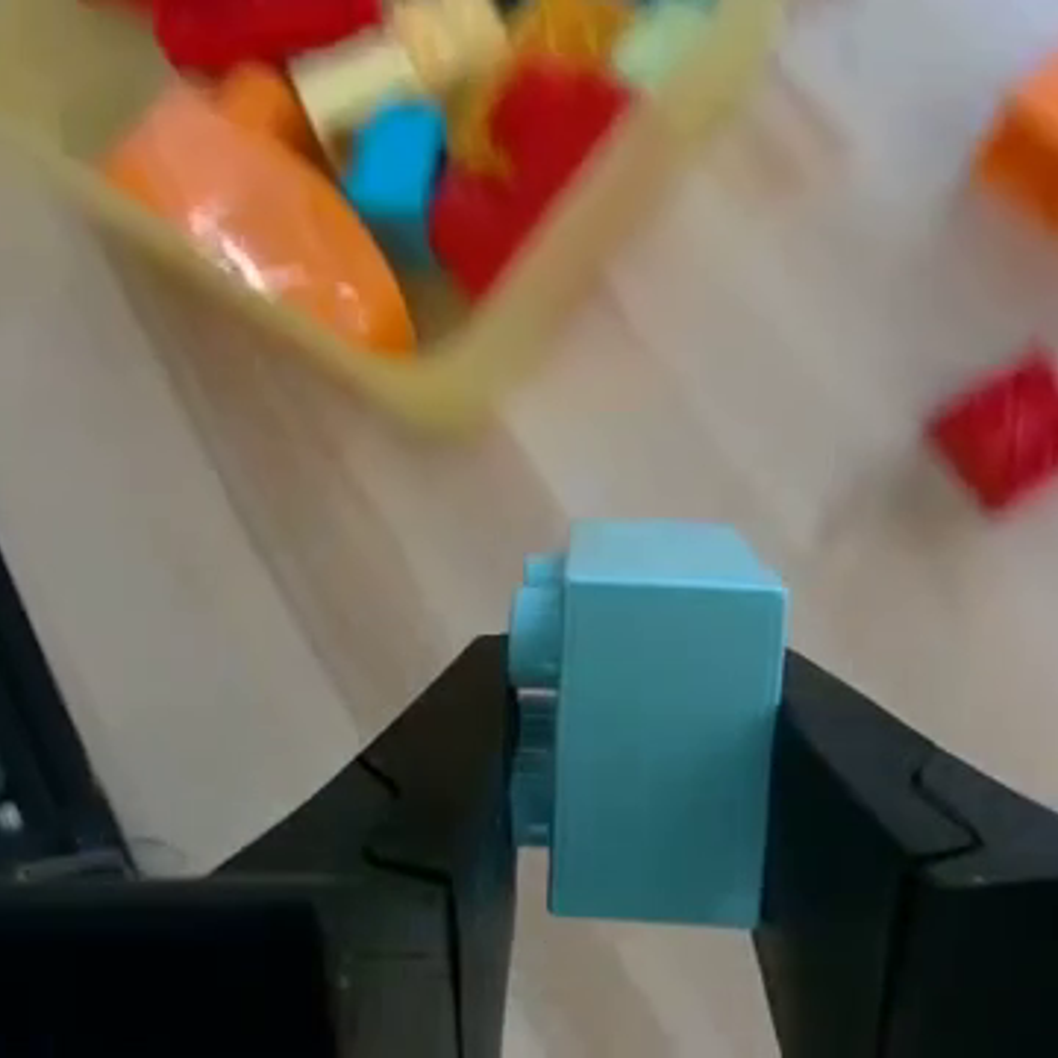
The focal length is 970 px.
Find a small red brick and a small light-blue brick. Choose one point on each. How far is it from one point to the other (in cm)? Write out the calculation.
Small red brick: at (1012, 430), depth ≈ 24.0 cm
Small light-blue brick: at (392, 174), depth ≈ 25.5 cm
Offset across the image ≈ 17.2 cm
Depth offset = 25.5 - 24.0 = 1.5 cm
Distance = sqrt(offset across the image^2 + depth offset^2) = sqrt(17.2^2 + 1.5^2) = 17.3 cm
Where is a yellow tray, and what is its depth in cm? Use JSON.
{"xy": [48, 63], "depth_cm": 31.2}
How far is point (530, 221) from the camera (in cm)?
24.1
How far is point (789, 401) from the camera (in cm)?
26.7
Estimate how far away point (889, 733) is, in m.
0.08
